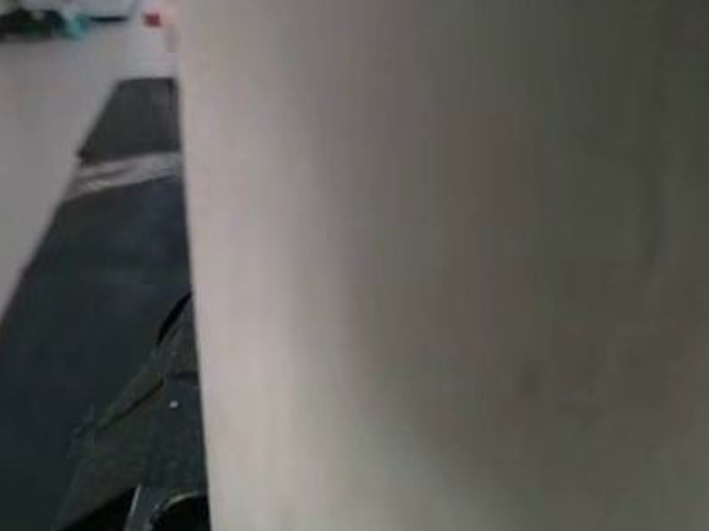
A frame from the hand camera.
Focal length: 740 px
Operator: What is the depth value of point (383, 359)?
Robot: 5.4cm
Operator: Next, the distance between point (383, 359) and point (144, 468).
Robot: 2.5cm
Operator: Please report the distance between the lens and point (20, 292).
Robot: 38.2cm
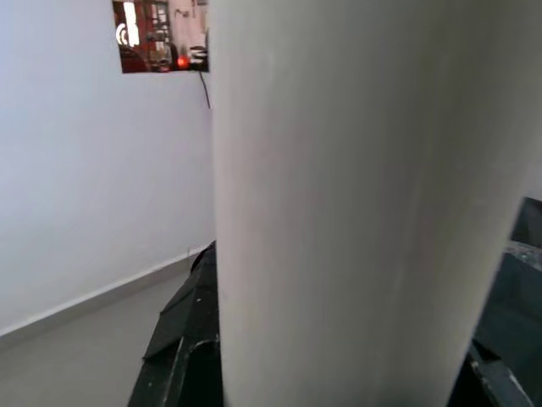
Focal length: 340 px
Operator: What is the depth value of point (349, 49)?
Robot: 4.1cm
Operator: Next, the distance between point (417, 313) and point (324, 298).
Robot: 1.5cm
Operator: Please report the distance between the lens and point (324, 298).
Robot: 5.4cm
